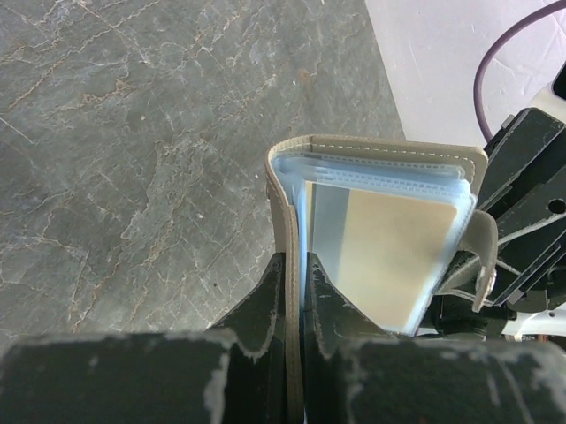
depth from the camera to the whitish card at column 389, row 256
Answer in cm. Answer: Approximately 15.1 cm
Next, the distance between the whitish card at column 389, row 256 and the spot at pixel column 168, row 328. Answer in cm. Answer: Approximately 16.0 cm
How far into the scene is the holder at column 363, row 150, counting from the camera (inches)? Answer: Approximately 4.8 in
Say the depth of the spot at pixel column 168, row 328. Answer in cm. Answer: Approximately 24.6 cm
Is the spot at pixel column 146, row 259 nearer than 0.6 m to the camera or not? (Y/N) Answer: Y
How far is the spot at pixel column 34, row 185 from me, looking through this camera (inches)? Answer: Approximately 7.6 in
